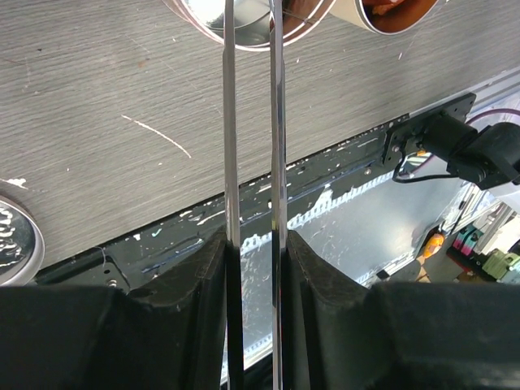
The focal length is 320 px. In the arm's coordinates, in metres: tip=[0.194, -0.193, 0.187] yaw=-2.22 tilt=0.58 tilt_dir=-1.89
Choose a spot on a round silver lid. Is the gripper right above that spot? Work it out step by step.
Round silver lid: at (10, 240)
Spot straight below the gripper: (145, 99)
Offset right in the image ≈ -0.137 m
Offset up in the image ≈ -0.098 m
Image right, in the arm's axes = (cos(yaw), sin(yaw)) = (cos(-2.22), sin(-2.22)) = (-0.605, -0.797)
Image up, in the arm's axes = (-sin(yaw), cos(yaw)) = (0.797, -0.605)
Move = offset right * image right + offset up * image up = -0.137 * (-0.605, -0.797) + (-0.098) * (0.797, -0.605) = (0.005, 0.168) m
Target = tip + move = (0.194, -0.193) + (0.005, 0.168) = (0.199, -0.025) m
Distance to move = sqrt(0.005^2 + 0.168^2) = 0.168 m
Lined up (within 0.02 m)? 0.168 >= 0.02, so no
